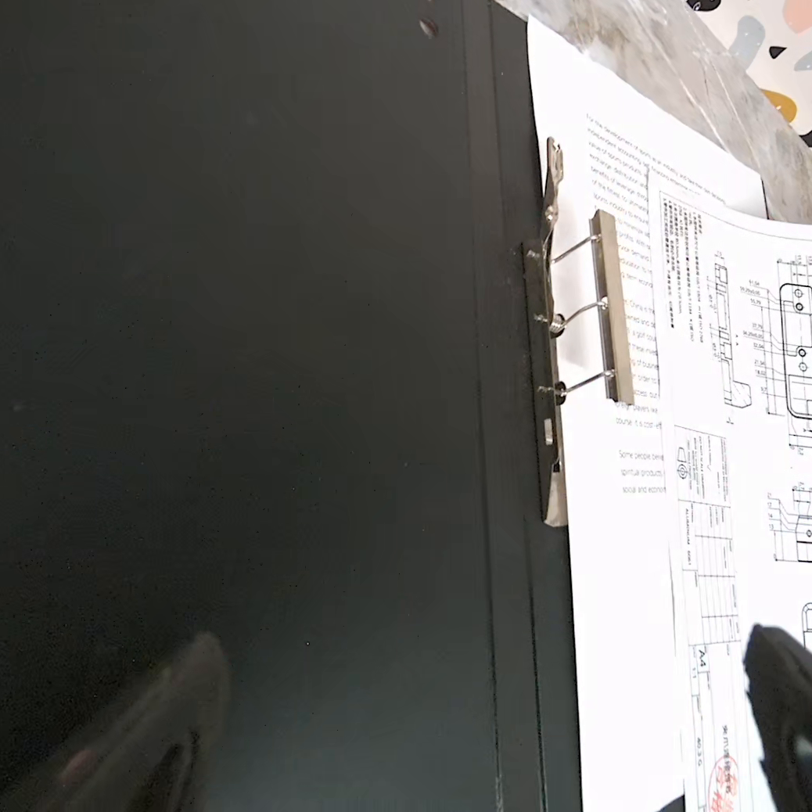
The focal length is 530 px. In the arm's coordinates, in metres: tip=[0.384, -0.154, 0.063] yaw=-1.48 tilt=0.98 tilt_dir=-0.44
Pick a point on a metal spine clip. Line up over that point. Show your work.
Metal spine clip: pixel (547, 325)
Going straight down, the gripper lands at: (362, 639)
Gap right in the image ≈ 0.063 m
Gap up in the image ≈ 0.094 m
Image right, in the arm's axes = (cos(yaw), sin(yaw)) = (cos(-1.48), sin(-1.48)) = (0.091, -0.996)
Image up, in the arm's axes = (-sin(yaw), cos(yaw)) = (0.996, 0.091)
Move = gap right × image right + gap up × image up = 0.063 × (0.091, -0.996) + 0.094 × (0.996, 0.091) = (0.099, -0.054) m
Target = tip + move = (0.384, -0.154) + (0.099, -0.054) = (0.483, -0.208) m
Length of the move = √(0.099² + (-0.054)²) = 0.113 m
Already lined up (within 0.02 m)? 0.113 ≥ 0.02, so no
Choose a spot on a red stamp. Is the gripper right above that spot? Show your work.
Red stamp: pixel (724, 777)
Going straight down, the gripper lands at: (362, 639)
Gap right in the image ≈ 0.162 m
Gap up in the image ≈ -0.060 m
Image right, in the arm's axes = (cos(yaw), sin(yaw)) = (cos(-1.48), sin(-1.48)) = (0.091, -0.996)
Image up, in the arm's axes = (-sin(yaw), cos(yaw)) = (0.996, 0.091)
Move = gap right × image right + gap up × image up = 0.162 × (0.091, -0.996) + (-0.060) × (0.996, 0.091) = (-0.045, -0.167) m
Target = tip + move = (0.384, -0.154) + (-0.045, -0.167) = (0.339, -0.321) m
Length of the move = √((-0.045)² + (-0.167)²) = 0.173 m
Lined up (within 0.02 m)? 0.173 ≥ 0.02, so no
